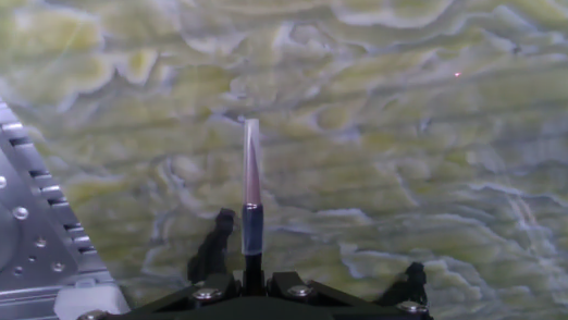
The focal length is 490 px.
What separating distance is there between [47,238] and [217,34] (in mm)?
299

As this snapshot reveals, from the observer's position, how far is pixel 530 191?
0.52 meters

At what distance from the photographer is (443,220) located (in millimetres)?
545

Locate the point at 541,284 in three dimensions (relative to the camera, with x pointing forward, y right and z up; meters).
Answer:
(0.647, 0.326, -0.157)

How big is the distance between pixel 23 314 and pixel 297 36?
1.638 feet

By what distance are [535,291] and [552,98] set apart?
32.4 cm

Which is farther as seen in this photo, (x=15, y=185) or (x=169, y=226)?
(x=169, y=226)

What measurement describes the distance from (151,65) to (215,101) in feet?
0.20

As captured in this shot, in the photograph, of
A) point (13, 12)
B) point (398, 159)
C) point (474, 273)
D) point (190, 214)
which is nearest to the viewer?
point (13, 12)

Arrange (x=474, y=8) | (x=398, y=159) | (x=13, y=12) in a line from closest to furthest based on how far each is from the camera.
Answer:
1. (x=13, y=12)
2. (x=474, y=8)
3. (x=398, y=159)

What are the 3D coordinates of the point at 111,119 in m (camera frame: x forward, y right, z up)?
(0.417, -0.148, 0.035)

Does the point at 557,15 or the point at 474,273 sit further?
the point at 474,273

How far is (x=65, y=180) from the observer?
462 millimetres

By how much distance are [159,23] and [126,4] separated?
0.03 m

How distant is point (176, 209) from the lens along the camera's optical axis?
19.78 inches

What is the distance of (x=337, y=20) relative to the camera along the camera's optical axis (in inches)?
14.56

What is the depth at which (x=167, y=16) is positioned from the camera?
1.171ft

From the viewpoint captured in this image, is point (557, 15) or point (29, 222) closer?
point (557, 15)

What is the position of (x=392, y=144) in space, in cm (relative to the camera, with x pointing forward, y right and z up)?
(46.1, 10.0, 1.5)

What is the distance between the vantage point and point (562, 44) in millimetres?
401

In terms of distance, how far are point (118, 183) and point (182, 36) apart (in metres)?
0.18

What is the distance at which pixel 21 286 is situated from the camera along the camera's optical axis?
0.57m

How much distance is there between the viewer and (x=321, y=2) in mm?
359
